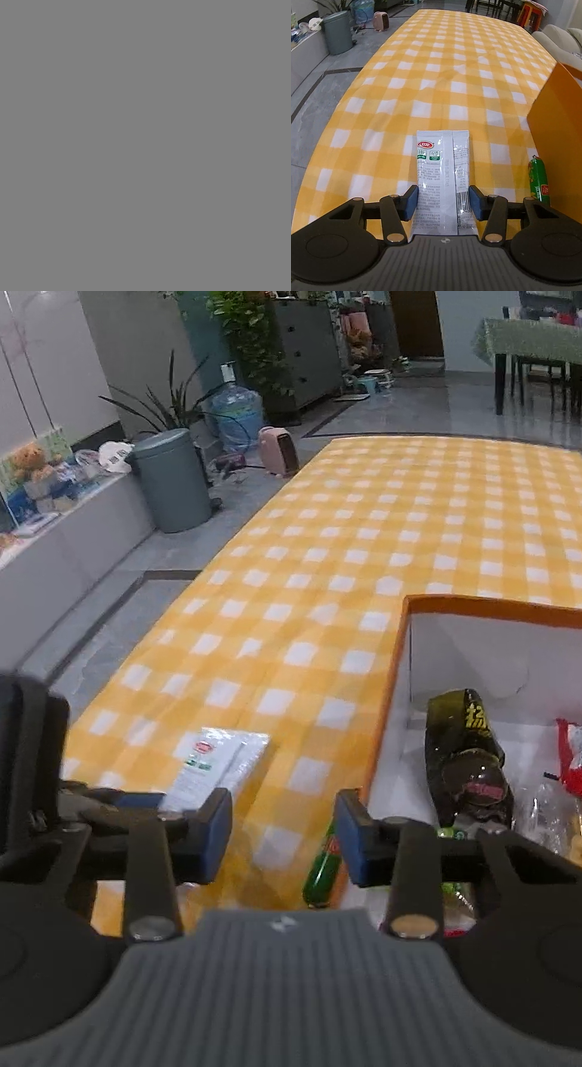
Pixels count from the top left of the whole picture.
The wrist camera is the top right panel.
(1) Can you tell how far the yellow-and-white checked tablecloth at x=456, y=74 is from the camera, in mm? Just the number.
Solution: 290
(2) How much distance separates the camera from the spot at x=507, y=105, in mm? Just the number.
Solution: 253
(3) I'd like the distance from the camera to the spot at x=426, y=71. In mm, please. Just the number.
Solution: 291
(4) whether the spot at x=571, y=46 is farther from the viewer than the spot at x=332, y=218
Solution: Yes
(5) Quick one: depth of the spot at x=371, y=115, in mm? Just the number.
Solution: 222
